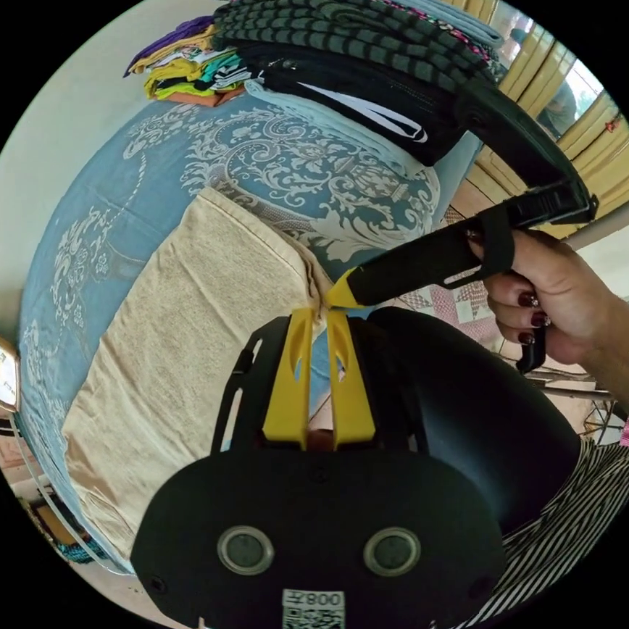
Guess how far the point at (137, 327) is from the lens.
a. 42.1cm
b. 62.5cm
c. 28.4cm
c
So which is further, the point at (443, 482) or the point at (346, 230)?
a. the point at (443, 482)
b. the point at (346, 230)
b
Is the gap between the camera and the point at (319, 225) smaller than 47cm?
a. No
b. Yes
b
How far back from the lens is the point at (410, 180)?
a. 32.1cm
b. 20.7cm
c. 49.9cm
a
please estimate depth for the point at (323, 160)
a. 23.2cm
b. 32.9cm
b
